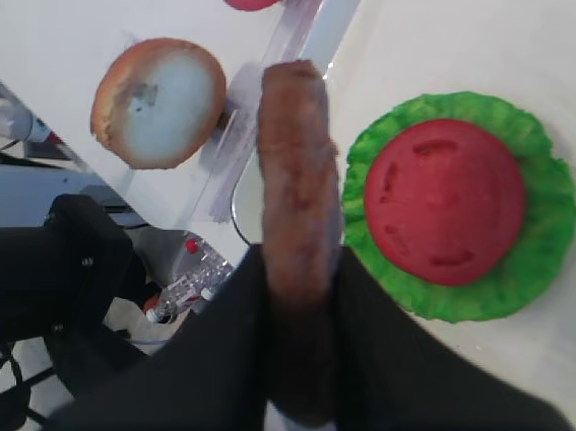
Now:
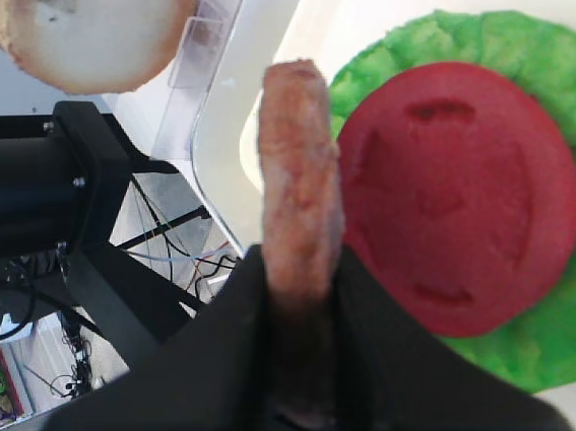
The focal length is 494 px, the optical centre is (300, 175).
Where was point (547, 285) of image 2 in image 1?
[513, 236]
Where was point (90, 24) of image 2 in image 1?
[160, 115]
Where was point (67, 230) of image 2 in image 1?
[66, 312]
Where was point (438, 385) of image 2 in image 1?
on the gripper
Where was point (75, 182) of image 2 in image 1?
[84, 261]
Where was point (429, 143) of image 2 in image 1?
[430, 167]
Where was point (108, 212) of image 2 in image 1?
[107, 291]
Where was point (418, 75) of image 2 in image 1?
[417, 128]
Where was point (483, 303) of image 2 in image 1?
[477, 257]
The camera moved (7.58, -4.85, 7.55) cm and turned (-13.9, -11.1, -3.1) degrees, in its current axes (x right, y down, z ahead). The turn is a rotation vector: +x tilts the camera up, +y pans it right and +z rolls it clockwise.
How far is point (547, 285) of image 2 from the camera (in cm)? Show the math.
In image 1: (513, 236)
Lens distortion: small
Corrected for the turn = (513, 236) rotated by (13.9, 11.1, 3.1) degrees = (637, 131)
Disparity in y = 131 − 285 = -154 px
Pixels from centre = 131 − 175 = -44 px
Depth = (focal length × move down − pixels from centre × move ahead) ÷ disparity = (494 × (-4.85) − (-44) × 7.55) ÷ (-154) = (-2395.9 − (-332.2)) ÷ (-154) = -2063.7 ÷ (-154) = 13.4 cm
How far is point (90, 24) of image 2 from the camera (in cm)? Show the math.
In image 1: (160, 115)
Lens distortion: small
Corrected for the turn = (160, 115) rotated by (13.9, 11.1, 3.1) degrees = (261, -14)
Disparity in x = 261 − 90 = 171 px
Pixels from centre = 261 − 300 = -39 px
Depth = (focal length × move right − pixels from centre × move ahead) ÷ disparity = (494 × 7.58 − (-39) × 7.55) ÷ 171 = (3744.52 − (-294.45)) ÷ 171 = 4038.97 ÷ 171 = 23.6 cm
